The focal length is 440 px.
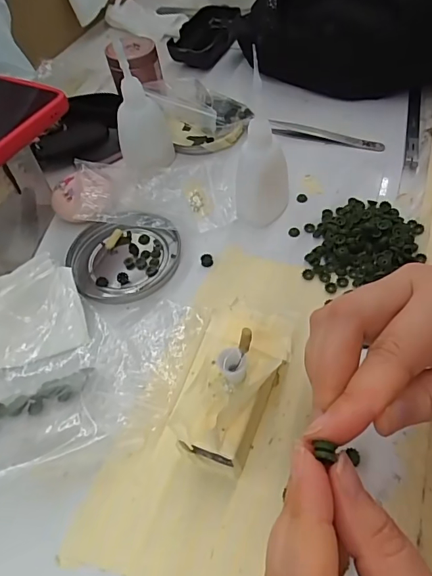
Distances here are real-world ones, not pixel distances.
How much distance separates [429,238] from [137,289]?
211 mm

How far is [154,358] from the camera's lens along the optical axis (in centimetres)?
27.1

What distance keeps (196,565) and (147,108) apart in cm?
30.6

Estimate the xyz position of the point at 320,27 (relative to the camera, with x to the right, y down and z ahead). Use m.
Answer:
(0.093, -0.233, 0.370)

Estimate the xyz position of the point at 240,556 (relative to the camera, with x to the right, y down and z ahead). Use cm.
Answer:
(1.3, 12.5, 21.8)

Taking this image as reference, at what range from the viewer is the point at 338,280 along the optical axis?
0.971 feet

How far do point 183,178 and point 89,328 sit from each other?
148mm

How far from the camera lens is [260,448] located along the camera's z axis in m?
0.24

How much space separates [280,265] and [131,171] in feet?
0.49

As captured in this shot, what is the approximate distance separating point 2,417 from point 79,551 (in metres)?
0.09

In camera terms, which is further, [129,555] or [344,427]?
[129,555]

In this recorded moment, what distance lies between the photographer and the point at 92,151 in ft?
1.34

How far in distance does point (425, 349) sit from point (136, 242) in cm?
23.7

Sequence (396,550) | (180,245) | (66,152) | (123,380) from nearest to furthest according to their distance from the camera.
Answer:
(396,550), (123,380), (180,245), (66,152)

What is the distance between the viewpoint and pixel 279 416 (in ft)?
0.82

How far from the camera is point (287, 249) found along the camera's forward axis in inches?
12.59

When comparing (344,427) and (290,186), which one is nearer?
(344,427)

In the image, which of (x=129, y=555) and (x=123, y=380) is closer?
(x=129, y=555)

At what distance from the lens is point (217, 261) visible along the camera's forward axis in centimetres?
32.1

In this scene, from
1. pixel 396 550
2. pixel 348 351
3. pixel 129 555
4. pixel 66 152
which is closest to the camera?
pixel 396 550

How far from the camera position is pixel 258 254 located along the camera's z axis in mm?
321

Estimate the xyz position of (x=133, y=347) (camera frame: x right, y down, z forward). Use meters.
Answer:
(-0.048, 0.035, 0.279)

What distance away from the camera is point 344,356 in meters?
0.17
